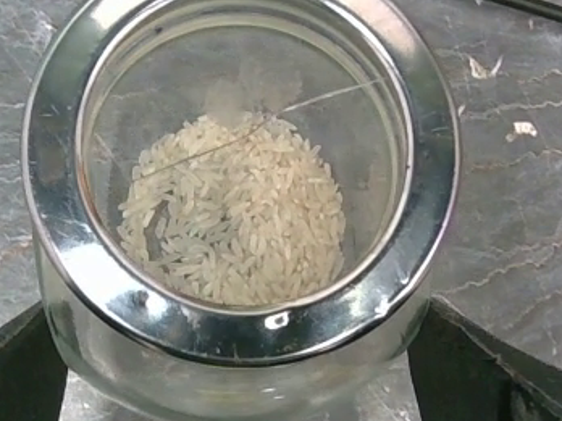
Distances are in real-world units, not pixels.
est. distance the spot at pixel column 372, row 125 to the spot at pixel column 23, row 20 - 138 mm
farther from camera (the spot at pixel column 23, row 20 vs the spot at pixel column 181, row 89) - the spot at pixel column 23, row 20
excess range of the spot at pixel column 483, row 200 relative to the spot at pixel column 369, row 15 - 91 mm
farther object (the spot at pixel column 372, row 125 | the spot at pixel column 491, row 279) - the spot at pixel column 491, row 279
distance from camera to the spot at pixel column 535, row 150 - 216 mm
